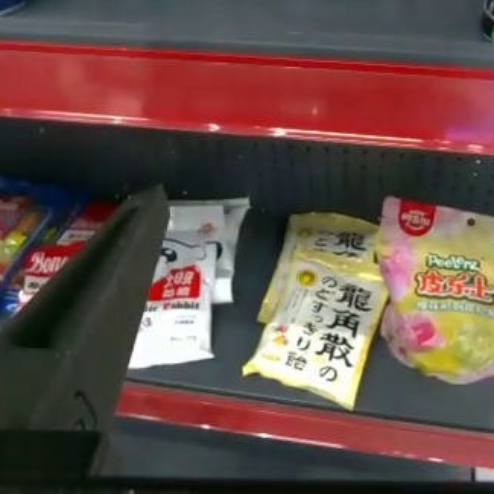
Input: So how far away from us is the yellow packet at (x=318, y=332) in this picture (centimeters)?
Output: It's about 59.8cm away.
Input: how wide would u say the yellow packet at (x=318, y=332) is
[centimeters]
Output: 12.0cm
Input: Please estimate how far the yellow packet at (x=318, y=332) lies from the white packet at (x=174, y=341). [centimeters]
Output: Roughly 17.3cm.
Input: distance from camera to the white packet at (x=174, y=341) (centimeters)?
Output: Around 59.8cm.
